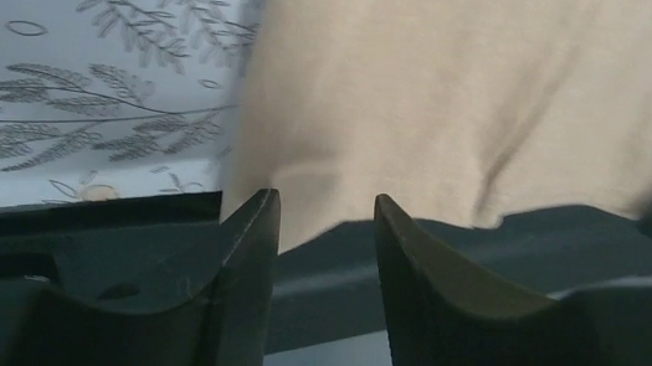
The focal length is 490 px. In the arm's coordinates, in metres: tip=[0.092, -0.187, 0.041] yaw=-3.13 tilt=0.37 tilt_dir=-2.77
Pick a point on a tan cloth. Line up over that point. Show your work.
Tan cloth: pixel (498, 37)
Spot straight below the gripper: (299, 152)
Gap right in the image ≈ 0.068 m
Gap up in the image ≈ 0.032 m
Image right, in the arm's axes = (cos(yaw), sin(yaw)) = (cos(-3.13), sin(-3.13)) = (-1.000, -0.012)
Image up, in the arm's axes = (-sin(yaw), cos(yaw)) = (0.012, -1.000)
Move = gap right × image right + gap up × image up = 0.068 × (-1.000, -0.012) + 0.032 × (0.012, -1.000) = (-0.068, -0.033) m
Goal = tip + move = (0.092, -0.187) + (-0.068, -0.033) = (0.024, -0.220) m
Distance to move = √((-0.068)² + (-0.033)²) = 0.076 m
Lined up to begin with (within 0.02 m)? 0.076 ≥ 0.02, so no
